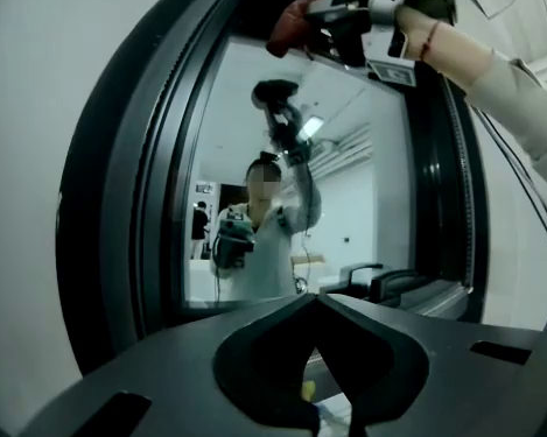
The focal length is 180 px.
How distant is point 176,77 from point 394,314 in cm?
28.0

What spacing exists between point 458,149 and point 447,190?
13.0cm

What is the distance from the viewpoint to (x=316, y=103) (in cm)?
196.8

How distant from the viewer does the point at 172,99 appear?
171 millimetres

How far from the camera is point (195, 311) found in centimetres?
26.8

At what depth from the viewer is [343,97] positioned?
176.1 centimetres

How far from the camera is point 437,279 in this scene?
36.4 centimetres

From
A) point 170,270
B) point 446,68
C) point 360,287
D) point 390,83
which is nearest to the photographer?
point 446,68

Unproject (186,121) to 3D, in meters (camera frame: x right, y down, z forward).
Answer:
(-0.137, -0.142, 0.241)

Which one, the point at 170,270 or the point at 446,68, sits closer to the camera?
the point at 446,68

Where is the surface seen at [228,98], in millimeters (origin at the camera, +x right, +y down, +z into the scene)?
(-675, -1605, 2128)

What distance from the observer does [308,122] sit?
199.3cm

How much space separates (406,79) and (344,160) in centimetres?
298.1

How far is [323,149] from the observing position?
2.933 metres

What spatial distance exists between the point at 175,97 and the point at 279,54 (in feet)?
0.514

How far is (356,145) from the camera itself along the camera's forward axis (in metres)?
2.416

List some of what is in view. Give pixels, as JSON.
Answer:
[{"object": "cloth", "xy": [304, 14]}, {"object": "glass", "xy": [342, 203]}]
